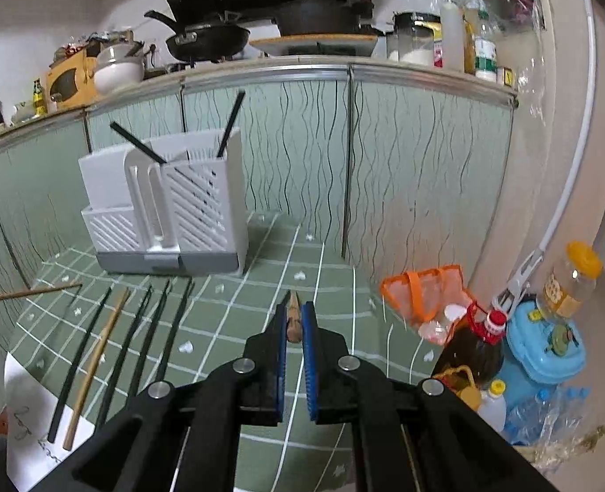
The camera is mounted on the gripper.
depth reading for the surface at 371,171	63.2 cm
the surface at 333,102 depth	57.2 cm
the surface at 264,197 behind the surface at 475,372 (depth)	30.4 cm
distance camera to the surface at 203,40	67.2 cm
more distant: the surface at 255,73 or the surface at 294,420	The surface at 255,73
est. distance the surface at 475,372 to the surface at 371,171	52.0 cm
real distance the surface at 203,40 to the surface at 333,102	54.2 cm
